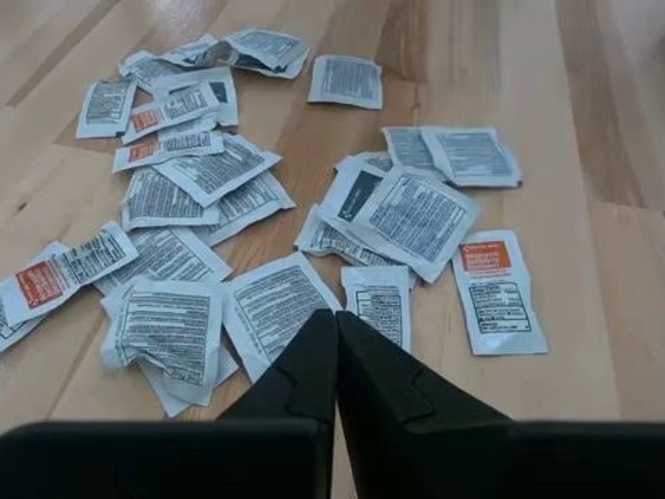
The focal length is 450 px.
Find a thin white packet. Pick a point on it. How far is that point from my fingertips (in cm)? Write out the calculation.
Where the fingertips would meet: at (334, 327), depth ~ 10.9 cm
Thin white packet: at (376, 284), depth ~ 20.7 cm
Ahead = object depth - fingertip depth = 20.7 - 10.9 = 9.8 cm
Right of the fingertips ~ 2.9 cm
Down from the fingertips ~ -0.3 cm
Total distance = sqrt(ahead**2 + right**2 + down**2) = sqrt(9.8**2 + 2.9**2 + (-0.3)**2) = 10.2 cm
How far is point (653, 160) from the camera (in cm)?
25.8
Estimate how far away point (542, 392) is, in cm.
17.9
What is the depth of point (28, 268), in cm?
20.7
